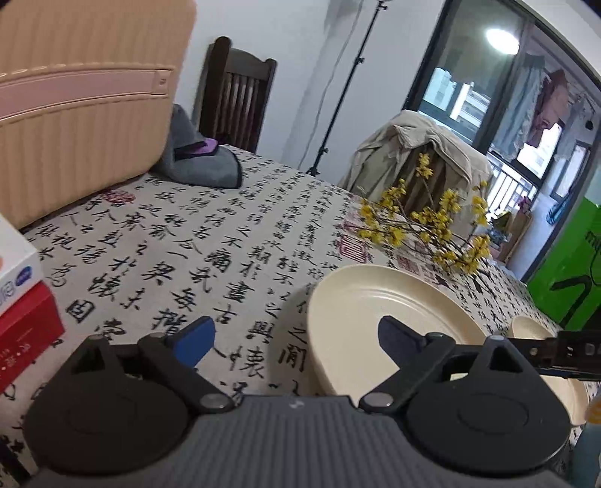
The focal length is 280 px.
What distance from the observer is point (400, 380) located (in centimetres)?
6.9

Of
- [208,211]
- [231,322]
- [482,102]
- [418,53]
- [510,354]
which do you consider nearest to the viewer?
[510,354]

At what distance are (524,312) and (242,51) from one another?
0.942m

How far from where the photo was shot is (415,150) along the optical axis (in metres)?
1.053

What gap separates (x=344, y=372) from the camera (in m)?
0.186

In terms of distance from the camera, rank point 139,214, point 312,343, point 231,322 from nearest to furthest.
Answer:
point 312,343 < point 231,322 < point 139,214

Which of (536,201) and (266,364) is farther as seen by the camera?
(536,201)

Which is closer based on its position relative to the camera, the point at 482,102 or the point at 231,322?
the point at 231,322

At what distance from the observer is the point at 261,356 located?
0.591 feet

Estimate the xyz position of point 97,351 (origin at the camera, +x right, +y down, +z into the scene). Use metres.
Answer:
(-0.068, 0.034, 0.073)

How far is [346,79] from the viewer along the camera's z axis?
137.9 centimetres

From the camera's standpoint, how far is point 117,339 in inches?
5.68

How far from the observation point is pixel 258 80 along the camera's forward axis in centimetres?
86.5

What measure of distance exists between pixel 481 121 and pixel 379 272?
6.578ft

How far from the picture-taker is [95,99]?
6.92 inches

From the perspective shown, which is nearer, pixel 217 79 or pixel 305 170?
pixel 217 79

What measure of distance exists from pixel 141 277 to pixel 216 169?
0.236 metres

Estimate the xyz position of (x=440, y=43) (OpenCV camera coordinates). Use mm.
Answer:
(967, -1397, 1326)

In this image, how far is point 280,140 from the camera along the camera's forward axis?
154.7 centimetres

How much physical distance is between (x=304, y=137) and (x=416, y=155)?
79.5 centimetres

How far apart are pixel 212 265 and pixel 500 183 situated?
4277mm

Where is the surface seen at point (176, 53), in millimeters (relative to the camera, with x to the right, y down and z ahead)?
(-137, -223, 237)

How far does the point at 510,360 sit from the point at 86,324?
0.225 meters
